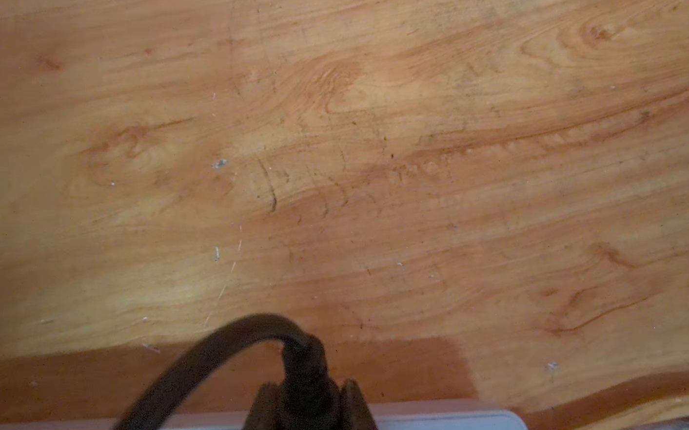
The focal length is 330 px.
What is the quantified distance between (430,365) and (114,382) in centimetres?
13.6

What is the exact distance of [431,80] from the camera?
0.628 feet

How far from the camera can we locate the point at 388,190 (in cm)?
16.9

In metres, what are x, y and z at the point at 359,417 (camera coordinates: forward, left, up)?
(0.080, -0.003, -0.045)

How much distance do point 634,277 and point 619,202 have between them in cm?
3.5

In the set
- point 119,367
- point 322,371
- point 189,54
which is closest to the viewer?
point 322,371

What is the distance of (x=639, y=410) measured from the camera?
0.15m

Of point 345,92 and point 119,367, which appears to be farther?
point 345,92

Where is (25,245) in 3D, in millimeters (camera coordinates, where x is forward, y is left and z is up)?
(143, 156, -14)

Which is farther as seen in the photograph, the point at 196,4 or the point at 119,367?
the point at 196,4

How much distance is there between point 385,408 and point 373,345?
28 mm

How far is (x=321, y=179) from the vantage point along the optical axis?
167 mm

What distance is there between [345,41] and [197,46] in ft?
0.29

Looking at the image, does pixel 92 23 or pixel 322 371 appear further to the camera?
pixel 92 23

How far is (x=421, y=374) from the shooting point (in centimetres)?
14.5

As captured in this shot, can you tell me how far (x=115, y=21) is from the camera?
0.19m

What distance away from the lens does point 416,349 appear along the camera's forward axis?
14.8 centimetres

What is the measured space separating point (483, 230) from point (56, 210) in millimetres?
212

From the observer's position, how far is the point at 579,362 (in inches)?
6.01

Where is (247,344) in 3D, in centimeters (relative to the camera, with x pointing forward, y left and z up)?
(6.7, 2.0, -2.5)

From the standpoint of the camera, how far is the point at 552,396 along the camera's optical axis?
0.15m

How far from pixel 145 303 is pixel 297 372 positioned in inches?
3.96

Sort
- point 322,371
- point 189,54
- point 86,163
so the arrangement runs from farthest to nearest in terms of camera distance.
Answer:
point 189,54 > point 86,163 > point 322,371
